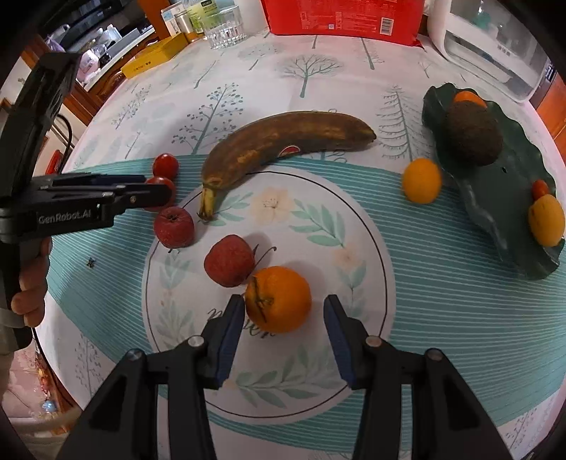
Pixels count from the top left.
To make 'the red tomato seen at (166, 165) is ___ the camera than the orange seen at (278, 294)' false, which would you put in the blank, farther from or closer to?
Closer to
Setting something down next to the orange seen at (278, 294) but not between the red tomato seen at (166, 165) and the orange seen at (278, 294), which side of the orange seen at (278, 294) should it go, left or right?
Right
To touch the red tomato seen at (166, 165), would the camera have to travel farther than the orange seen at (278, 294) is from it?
Yes
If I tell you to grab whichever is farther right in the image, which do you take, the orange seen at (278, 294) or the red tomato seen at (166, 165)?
The orange
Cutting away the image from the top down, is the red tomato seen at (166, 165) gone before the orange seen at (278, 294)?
Yes
